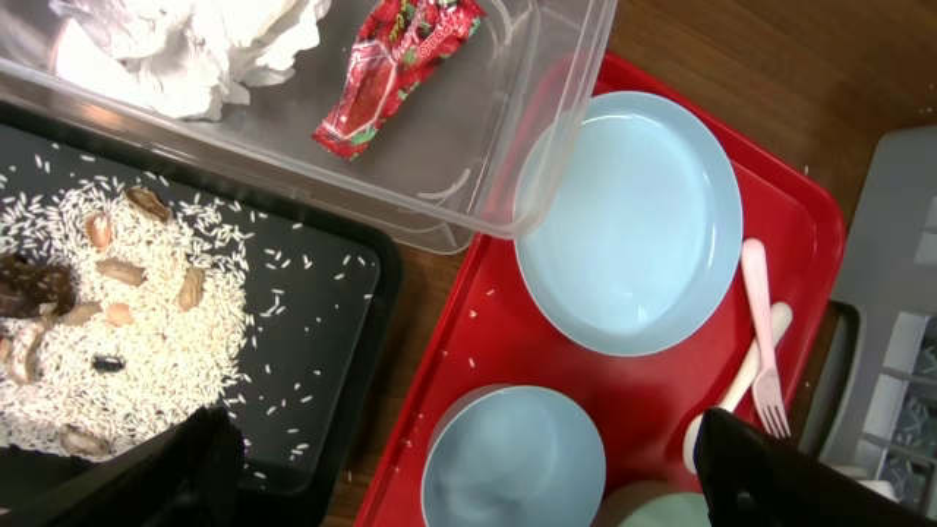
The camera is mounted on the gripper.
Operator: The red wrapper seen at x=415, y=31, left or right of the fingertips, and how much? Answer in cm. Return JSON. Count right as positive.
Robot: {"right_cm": -3.3}
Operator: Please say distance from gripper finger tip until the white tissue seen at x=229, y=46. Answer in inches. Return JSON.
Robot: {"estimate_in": 9.9}
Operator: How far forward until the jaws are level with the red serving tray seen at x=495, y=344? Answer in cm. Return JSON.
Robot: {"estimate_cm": 19.9}
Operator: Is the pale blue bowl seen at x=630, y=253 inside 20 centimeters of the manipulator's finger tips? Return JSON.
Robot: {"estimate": false}
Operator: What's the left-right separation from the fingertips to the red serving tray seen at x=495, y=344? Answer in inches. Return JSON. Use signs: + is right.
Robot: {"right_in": 0.7}
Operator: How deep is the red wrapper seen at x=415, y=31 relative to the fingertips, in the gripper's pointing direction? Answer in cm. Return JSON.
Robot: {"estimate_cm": 25.3}
